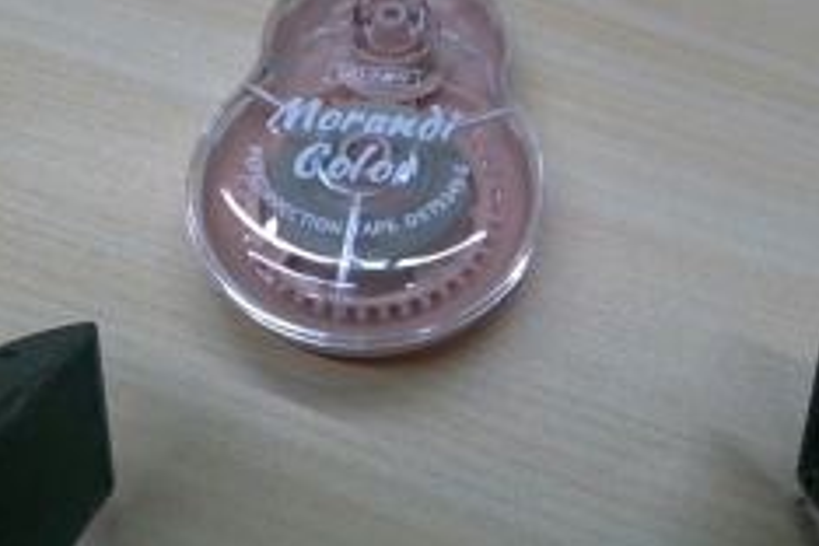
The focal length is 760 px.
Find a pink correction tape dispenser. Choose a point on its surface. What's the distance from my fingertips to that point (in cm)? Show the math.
Where the fingertips would meet: at (447, 344), depth: about 11.2 cm
Pink correction tape dispenser: at (365, 180), depth: about 10.6 cm
Ahead = object depth - fingertip depth = 10.6 - 11.2 = -0.6 cm
Right of the fingertips: about -1.2 cm
Down from the fingertips: about -2.3 cm
Straight-line distance = sqrt(ahead^2 + right^2 + down^2) = sqrt((-0.6)^2 + (-1.2)^2 + (-2.3)^2) = 2.7 cm
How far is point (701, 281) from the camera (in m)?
0.117
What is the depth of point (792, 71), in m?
0.136
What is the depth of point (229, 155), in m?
0.113
